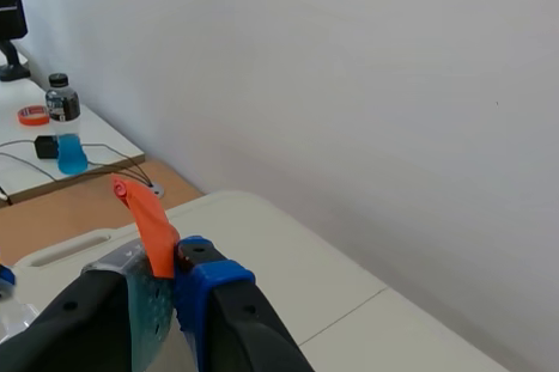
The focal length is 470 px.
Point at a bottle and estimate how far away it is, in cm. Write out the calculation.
Position in the image: (64, 108)
Endpoints: (57, 73), (76, 174)
Size in the image = √((76 − 57)² + (174 − 73)²) = 103 px
Physical size ≈ 23.2 cm
Distance from the camera = focal length × physical size / size in the image = 470 × 23.2 / 103 = 105.9 cm
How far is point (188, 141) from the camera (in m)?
1.041
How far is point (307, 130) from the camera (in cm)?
75.3
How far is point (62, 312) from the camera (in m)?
0.089
